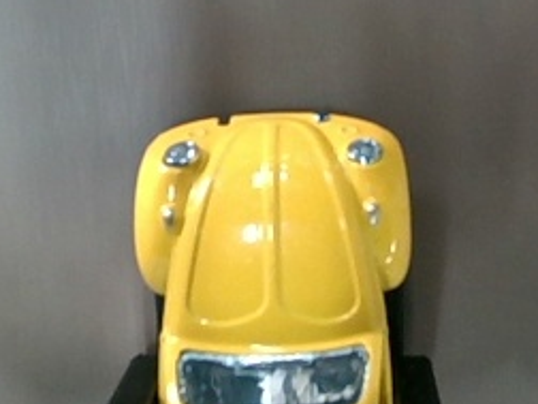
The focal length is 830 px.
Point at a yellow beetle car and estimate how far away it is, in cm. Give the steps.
Pixel: (270, 214)
Edges: (159, 351), (389, 351)
Span in the image = 389 - 159 = 230 px
True span: about 3.6 cm
Distance = focal length * true span / span in the image = 830 * 3.6 / 230 = 13.0 cm
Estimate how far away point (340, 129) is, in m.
0.139
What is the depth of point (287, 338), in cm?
12.4
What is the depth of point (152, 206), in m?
0.135
